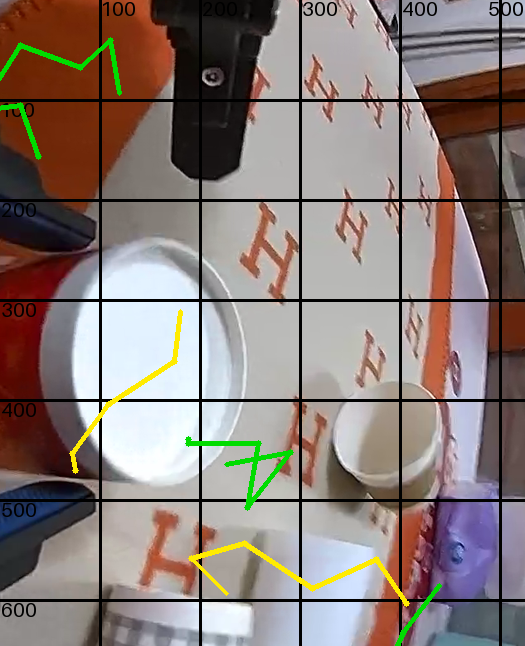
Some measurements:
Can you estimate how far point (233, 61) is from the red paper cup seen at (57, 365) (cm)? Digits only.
7.5
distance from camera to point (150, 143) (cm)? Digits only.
21.4
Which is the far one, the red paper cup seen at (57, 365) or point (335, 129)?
point (335, 129)
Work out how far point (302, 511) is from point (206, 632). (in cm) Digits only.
15.7
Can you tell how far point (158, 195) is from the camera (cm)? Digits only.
21.6
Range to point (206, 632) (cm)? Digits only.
14.4
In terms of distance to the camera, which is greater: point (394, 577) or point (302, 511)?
point (394, 577)
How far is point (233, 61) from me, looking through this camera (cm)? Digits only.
10.2
